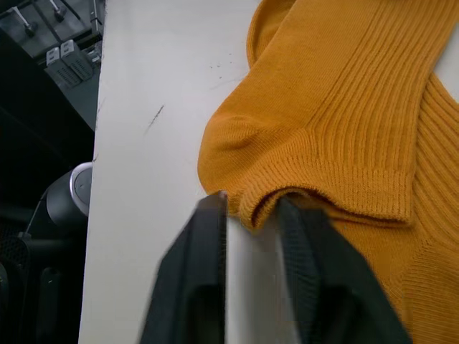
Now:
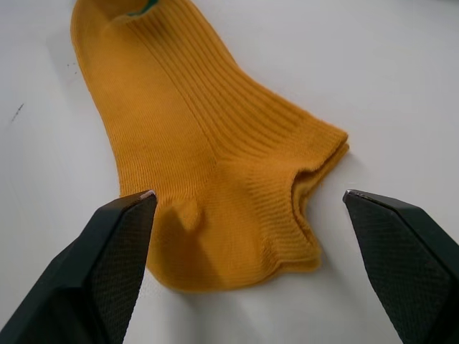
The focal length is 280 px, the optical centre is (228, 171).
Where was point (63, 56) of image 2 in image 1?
[208, 57]
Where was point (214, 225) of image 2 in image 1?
moved
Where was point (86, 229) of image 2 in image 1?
on the gripper
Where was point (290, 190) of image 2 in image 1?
moved
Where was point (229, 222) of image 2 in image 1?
moved
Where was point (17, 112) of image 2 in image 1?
[158, 114]
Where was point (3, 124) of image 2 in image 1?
[143, 126]
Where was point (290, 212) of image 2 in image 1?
moved
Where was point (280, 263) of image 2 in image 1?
moved
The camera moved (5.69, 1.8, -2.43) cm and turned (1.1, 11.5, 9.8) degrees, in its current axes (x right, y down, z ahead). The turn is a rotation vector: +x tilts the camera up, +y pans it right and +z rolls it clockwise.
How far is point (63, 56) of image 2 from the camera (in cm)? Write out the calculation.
Match in image 1: (208, 57)
Lens distortion: small
Corrected for the turn = (208, 57) rotated by (-1.1, -11.5, -9.8) degrees = (131, 69)
Parallax in x = 131 - 63 = 68 px
Pixels from centre = 131 - 228 = -97 px
Depth = (focal length * move right - pixels from centre * move ahead) / parallax = (280 * 5.69 - (-97) * (-2.43)) / 68 = (1593.2 - 235.71) / 68 = 1357.49 / 68 = 20.0 cm
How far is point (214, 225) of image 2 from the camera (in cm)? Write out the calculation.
Match in image 1: it moved, so can't triangulate
Depth by eye ~ 11.0 cm
